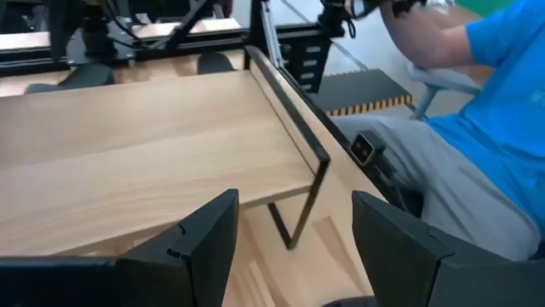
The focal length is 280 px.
Query: what depth is the spot at pixel column 23, row 181 at
Result: 21.6 centimetres
Query: Guess how far the blue shirt seen at column 485, row 119 is from the lens.
Result: 55.2 centimetres
Query: Please determine whether the spot at pixel column 26, row 220 is closer to the camera than the spot at pixel column 208, row 134. True or false?
Result: true
Query: I need to know if the shelf seen at column 153, row 146 is closer than 61 centimetres to the camera. True or false?
Result: true
Query: The spot at pixel column 22, row 217 is it farther from camera than the spot at pixel column 147, row 34? True or false?
Result: false
Query: distance camera the spot at pixel column 86, row 134
Result: 25.6 centimetres
Query: Give the depth of the spot at pixel column 438, row 267 relative to the camera.
Result: 6.0 centimetres
Query: Measure how far the shelf seen at column 153, row 146 and the blue shirt seen at column 485, row 119 are from each other.
Result: 61.9 centimetres
